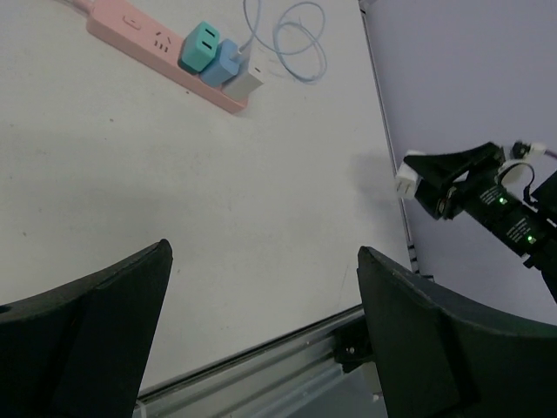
Prompt: Suppose a robot drags the pink power strip a little to the right. Relative to the image, is that away from the centre or toward the centre? Format: JSON
Response: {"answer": "toward the centre"}

Prompt: If a tape measure were stretched from the white adapter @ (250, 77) to the pink power strip, which way would it unroll in the image, left or right? Format: JSON
Response: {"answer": "left"}

